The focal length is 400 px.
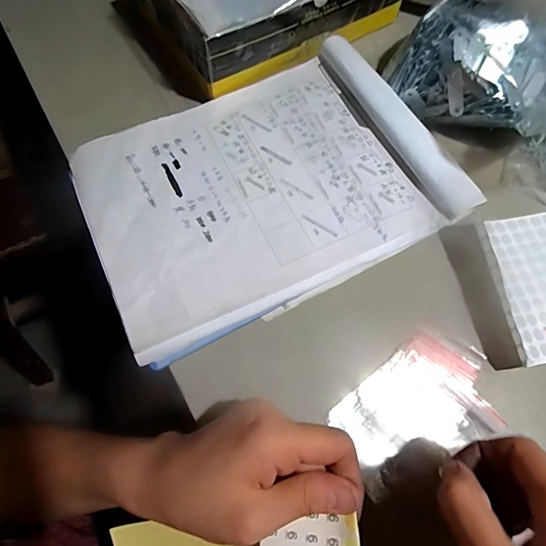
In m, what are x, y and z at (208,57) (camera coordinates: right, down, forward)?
(-0.059, -0.196, 0.356)

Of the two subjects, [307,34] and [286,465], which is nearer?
[286,465]

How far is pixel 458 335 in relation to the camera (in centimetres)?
33.3

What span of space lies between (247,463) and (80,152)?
313mm

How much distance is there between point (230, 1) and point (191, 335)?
352 mm

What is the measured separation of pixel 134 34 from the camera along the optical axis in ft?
1.423

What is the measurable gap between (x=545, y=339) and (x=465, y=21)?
291 mm

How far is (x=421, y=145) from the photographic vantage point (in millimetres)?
362

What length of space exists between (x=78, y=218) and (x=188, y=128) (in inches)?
15.09

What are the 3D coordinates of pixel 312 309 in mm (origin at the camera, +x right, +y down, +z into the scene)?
(32, 30, 334)

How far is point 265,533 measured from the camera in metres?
0.220

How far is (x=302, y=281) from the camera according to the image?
0.330 meters

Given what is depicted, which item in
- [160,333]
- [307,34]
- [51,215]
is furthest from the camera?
[51,215]

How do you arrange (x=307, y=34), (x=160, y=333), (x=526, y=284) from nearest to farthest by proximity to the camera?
(x=160, y=333), (x=526, y=284), (x=307, y=34)

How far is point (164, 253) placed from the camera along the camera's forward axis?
337 millimetres

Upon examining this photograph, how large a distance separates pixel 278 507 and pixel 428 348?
0.167 metres

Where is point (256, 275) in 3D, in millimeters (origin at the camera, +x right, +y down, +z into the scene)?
(-14, 1, 330)

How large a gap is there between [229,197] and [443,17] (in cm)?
26.4

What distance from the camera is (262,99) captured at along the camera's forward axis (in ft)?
1.308

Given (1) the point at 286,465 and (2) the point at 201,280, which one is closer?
(1) the point at 286,465

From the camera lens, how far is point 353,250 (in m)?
0.341

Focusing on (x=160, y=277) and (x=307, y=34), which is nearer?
(x=160, y=277)

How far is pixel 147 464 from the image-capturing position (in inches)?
10.07
